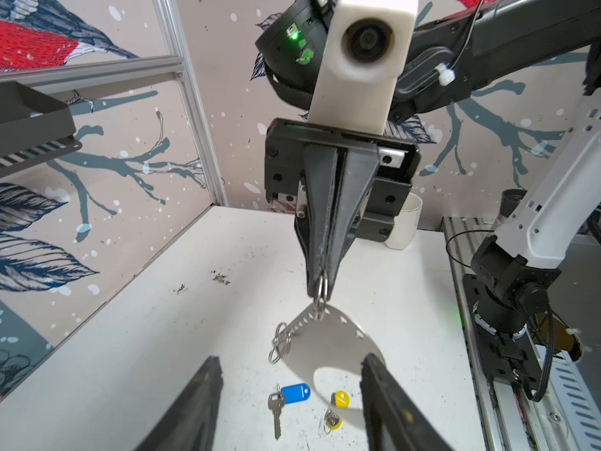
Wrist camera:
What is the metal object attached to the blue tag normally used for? It is a key, which is normally used for opening and closing a lock.
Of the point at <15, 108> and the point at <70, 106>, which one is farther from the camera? The point at <70, 106>.
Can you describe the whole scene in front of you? A robot arm with a dark two-fingered gripper reaches down over a white table where small items with blue and yellow tags are lying. Another robot arm stands on the right beside metal rails. The walls behind are covered in a pattern of branches, leaves and red shapes.
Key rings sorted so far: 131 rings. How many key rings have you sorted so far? I have sorted 131 rings so far.
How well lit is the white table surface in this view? The table is brightly and fairly evenly lit, so the items lying on it stand out clearly.
